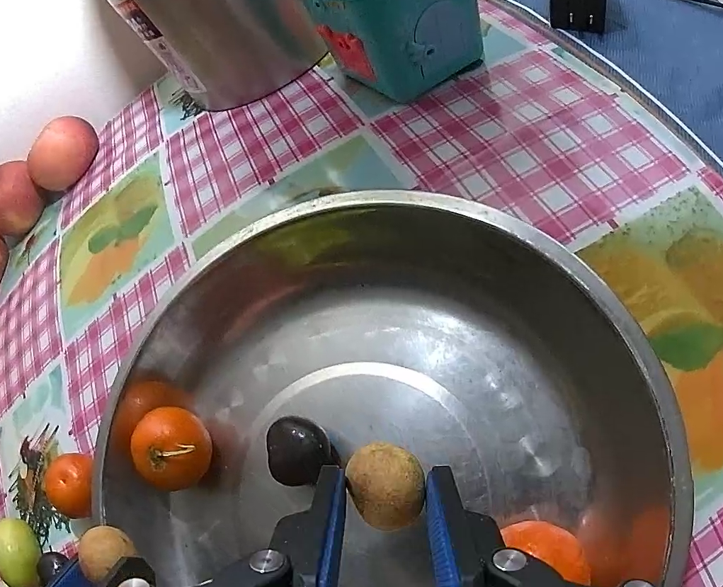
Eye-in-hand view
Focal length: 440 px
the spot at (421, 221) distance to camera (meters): 0.159
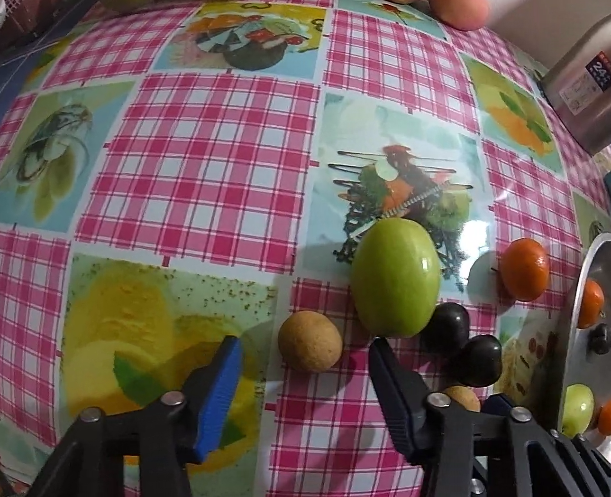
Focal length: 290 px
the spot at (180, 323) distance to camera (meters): 0.121
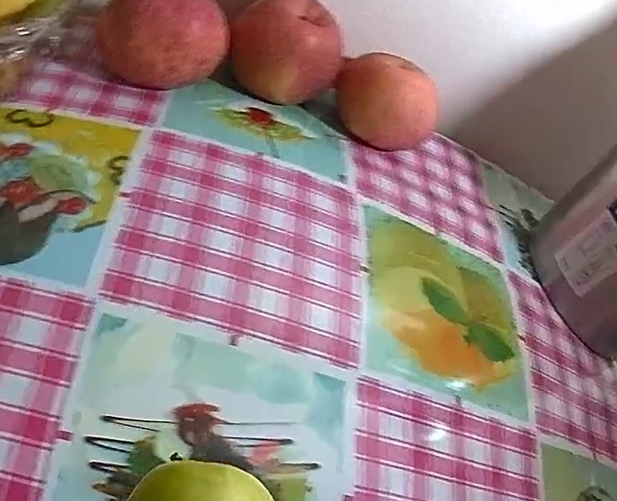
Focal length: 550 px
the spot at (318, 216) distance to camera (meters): 0.303
